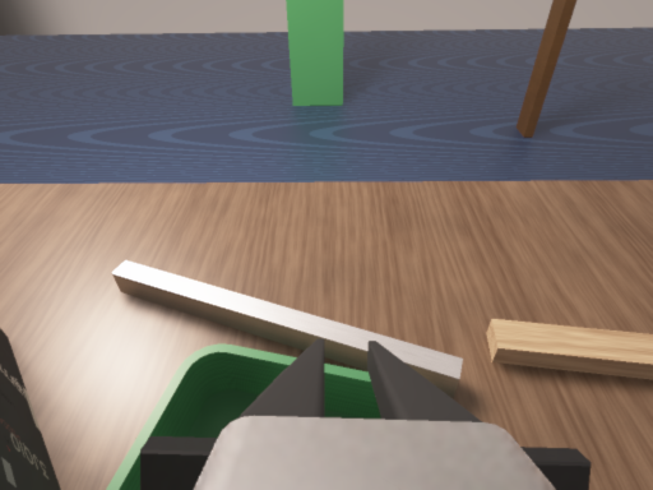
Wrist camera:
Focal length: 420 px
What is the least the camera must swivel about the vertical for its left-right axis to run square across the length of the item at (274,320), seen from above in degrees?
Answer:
68°
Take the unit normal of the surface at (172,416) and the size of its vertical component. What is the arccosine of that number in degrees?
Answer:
90°
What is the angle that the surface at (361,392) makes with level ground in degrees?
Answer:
90°
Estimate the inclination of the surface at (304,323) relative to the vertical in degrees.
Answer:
89°
